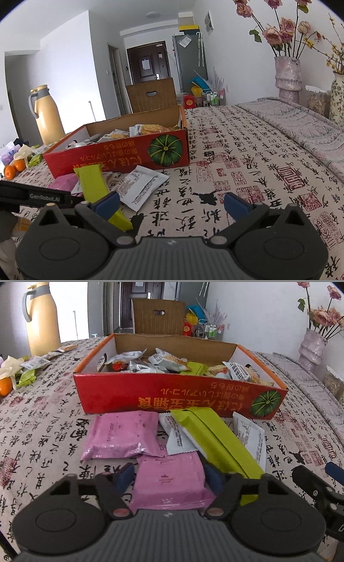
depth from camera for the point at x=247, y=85 120.3cm
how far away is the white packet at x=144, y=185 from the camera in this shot 23.3cm
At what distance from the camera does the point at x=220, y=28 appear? 136.0cm
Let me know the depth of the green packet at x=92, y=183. 18.6cm
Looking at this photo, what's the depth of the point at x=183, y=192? 22.4cm
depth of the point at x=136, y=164 28.1cm
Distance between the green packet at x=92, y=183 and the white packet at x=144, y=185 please 7.7cm
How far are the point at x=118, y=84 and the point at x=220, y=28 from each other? 291.4cm
